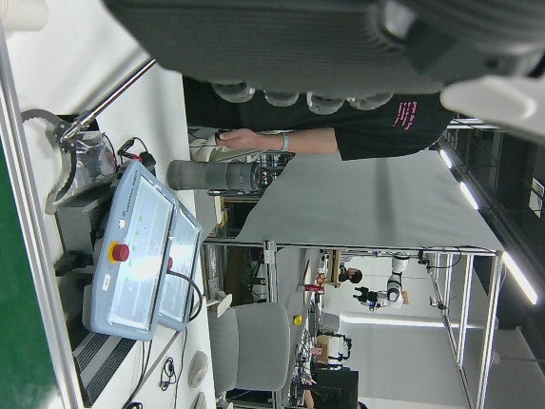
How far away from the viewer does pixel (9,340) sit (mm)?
about 280 millimeters
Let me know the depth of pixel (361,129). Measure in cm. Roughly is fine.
about 129 centimeters
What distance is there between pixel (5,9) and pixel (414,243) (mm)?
about 1856 millimeters
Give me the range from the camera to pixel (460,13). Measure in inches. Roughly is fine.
about 3 inches
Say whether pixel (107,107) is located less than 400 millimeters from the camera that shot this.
no
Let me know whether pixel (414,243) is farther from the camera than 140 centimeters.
yes
